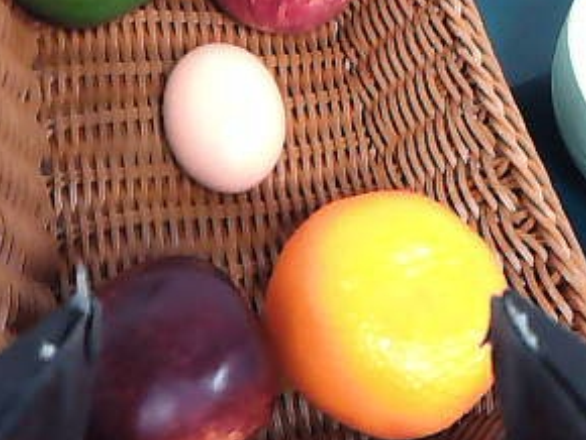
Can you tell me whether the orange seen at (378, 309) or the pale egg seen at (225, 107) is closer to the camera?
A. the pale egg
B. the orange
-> B. the orange
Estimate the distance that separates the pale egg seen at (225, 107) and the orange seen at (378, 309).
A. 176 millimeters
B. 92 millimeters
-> B. 92 millimeters
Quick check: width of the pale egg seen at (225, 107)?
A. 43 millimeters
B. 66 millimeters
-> A. 43 millimeters
